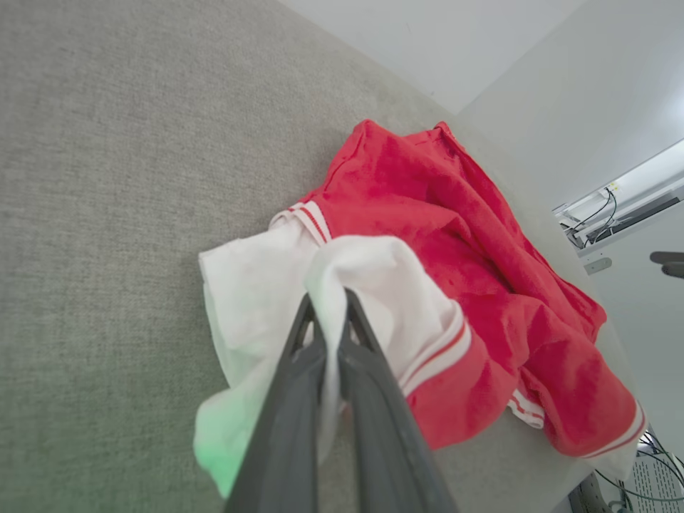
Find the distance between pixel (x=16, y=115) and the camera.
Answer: I'd estimate 5 in.
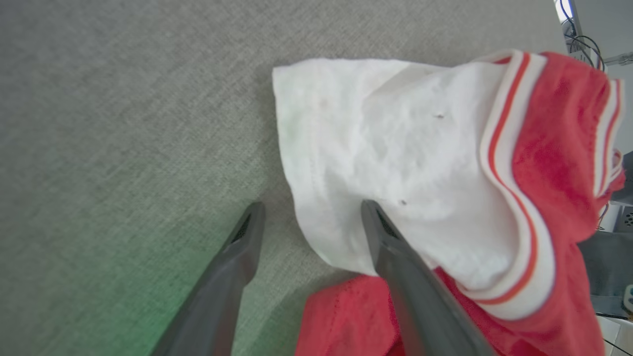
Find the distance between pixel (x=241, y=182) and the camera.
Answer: I'd estimate 4 in.
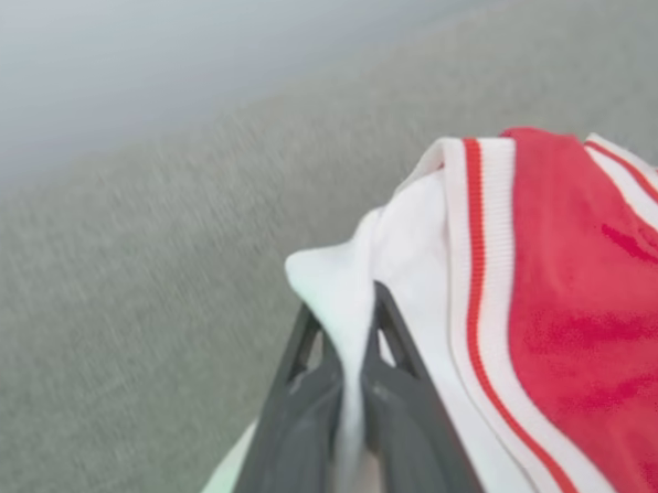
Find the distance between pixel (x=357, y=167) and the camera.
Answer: I'd estimate 8 in.
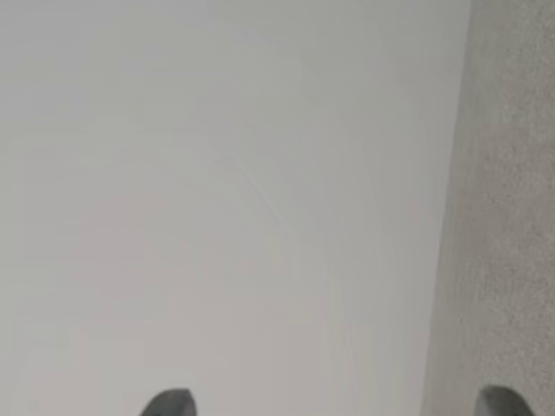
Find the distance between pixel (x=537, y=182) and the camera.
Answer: I'd estimate 10 in.
